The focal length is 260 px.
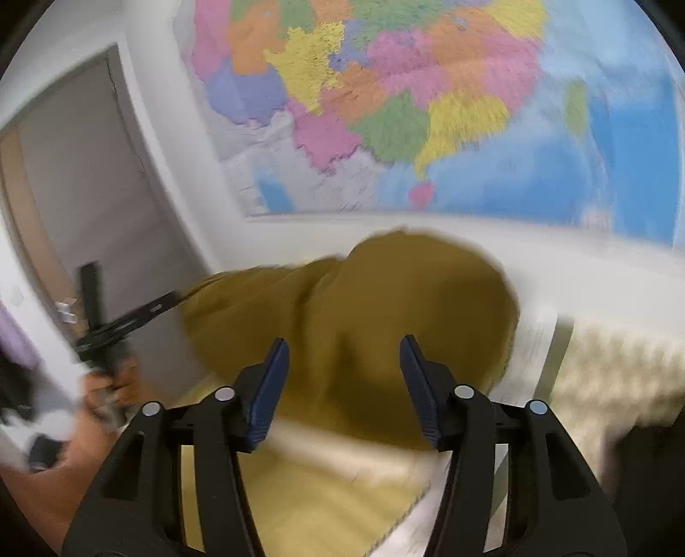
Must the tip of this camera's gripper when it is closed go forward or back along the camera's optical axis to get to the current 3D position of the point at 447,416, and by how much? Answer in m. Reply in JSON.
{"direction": "back", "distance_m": 0.062}

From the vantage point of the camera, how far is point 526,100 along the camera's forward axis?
12.9 centimetres

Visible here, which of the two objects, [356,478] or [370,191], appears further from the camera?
[370,191]

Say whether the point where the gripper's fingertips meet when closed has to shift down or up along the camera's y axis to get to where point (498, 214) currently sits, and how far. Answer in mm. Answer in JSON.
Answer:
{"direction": "up", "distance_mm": 100}

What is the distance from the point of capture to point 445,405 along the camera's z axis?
71 millimetres

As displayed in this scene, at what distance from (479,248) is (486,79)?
175mm

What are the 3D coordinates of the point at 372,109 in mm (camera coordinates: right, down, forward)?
(28, -182, 236)

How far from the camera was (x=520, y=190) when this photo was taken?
18.7 centimetres

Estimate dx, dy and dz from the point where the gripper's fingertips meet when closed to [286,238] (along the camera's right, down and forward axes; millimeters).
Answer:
(-129, -127, 424)

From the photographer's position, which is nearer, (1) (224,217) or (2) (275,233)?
(2) (275,233)

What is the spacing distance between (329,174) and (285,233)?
0.23 metres

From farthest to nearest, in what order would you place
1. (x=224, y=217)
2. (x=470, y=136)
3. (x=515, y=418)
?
(x=224, y=217)
(x=470, y=136)
(x=515, y=418)

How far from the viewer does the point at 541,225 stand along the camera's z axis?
189 mm

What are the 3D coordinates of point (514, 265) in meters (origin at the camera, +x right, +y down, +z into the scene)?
(0.178, -0.016, 0.237)

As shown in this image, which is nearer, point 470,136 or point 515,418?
point 515,418

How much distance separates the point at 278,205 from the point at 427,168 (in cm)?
33.1

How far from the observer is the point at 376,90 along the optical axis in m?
0.21

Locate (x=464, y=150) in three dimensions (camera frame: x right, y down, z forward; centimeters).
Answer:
(10.9, -11.9, 20.3)

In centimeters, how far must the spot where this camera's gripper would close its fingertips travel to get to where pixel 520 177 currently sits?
20.2

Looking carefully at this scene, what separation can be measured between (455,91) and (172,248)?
4.432 ft

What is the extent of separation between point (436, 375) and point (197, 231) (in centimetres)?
134.6

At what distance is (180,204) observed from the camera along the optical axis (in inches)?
41.62

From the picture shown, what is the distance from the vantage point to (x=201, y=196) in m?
0.82

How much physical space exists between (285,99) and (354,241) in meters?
0.24

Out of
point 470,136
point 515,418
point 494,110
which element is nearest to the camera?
point 515,418

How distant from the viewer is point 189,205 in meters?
1.00

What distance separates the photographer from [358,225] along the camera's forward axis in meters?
0.38
